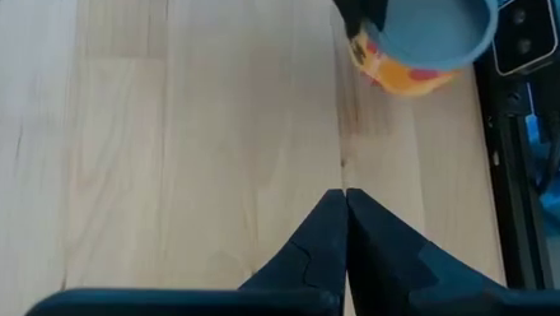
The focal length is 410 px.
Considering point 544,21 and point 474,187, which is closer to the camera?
point 544,21

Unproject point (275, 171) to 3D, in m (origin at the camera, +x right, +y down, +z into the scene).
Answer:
(-0.002, 0.007, 0.225)

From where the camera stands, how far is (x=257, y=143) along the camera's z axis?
226 millimetres

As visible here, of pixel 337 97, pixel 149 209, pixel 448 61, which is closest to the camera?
pixel 448 61

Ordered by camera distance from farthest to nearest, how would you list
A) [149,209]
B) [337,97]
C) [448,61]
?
[337,97], [149,209], [448,61]

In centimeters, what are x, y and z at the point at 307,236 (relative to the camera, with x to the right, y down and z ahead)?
(0.5, 1.5, 7.8)

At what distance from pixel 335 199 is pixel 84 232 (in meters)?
0.151

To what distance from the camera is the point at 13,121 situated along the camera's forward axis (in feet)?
0.679

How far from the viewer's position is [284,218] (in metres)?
0.221

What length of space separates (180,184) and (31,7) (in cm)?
12.2

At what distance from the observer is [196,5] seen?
23.5cm

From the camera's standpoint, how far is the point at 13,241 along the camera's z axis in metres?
0.197

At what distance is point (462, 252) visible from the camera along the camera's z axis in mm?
235

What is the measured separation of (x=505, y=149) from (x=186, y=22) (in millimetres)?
207

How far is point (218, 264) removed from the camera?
0.211 m

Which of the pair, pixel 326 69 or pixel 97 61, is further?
pixel 326 69

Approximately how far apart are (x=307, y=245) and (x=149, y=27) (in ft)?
0.632

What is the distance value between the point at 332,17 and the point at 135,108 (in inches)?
5.03

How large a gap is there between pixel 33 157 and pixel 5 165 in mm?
12

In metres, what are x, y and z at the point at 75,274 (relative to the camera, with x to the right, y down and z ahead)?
(-0.095, 0.054, 0.199)

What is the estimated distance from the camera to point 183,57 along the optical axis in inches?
8.96

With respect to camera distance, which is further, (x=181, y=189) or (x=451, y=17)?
(x=181, y=189)

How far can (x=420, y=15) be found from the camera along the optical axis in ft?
0.607
